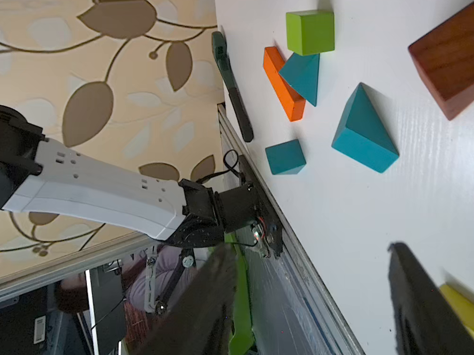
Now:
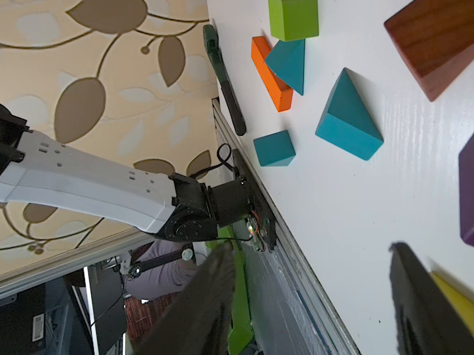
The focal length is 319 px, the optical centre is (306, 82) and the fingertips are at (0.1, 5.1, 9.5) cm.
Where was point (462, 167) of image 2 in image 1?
out of view
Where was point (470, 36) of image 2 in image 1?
out of view
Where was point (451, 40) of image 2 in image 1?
out of view
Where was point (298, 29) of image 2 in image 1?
[315, 44]
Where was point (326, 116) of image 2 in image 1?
[343, 129]
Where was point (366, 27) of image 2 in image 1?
[382, 45]
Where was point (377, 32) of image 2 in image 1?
[395, 52]
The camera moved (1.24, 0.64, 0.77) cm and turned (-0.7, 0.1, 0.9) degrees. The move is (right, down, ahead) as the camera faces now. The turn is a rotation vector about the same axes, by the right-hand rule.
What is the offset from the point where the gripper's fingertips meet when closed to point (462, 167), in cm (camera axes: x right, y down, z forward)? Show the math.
In image 1: out of view, so can't triangulate
Depth by eye ~ 13.8 cm
Right of the camera ~ 6.8 cm
Down from the camera ~ 3.4 cm
Offset = (right, down, depth) - fingertips = (6.8, 3.4, 13.8) - (0.1, 5.1, 9.5) = (6.7, -1.7, 4.3) cm
Between the fingers? no
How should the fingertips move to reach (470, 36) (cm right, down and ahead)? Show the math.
In image 1: out of view, so can't triangulate
Depth by eye ~ 11.8 cm
Right of the camera = (x - centre x) * depth / focal length = (470 - 306) * 11.8 / 319 = 6.1 cm
Down from the camera = (y - centre y) * depth / focal length = (36 - 82) * 11.8 / 319 = -1.7 cm
Offset = (right, down, depth) - fingertips = (6.1, -1.7, 11.8) - (0.1, 5.1, 9.5) = (6.0, -6.8, 2.3) cm
Between the fingers? no
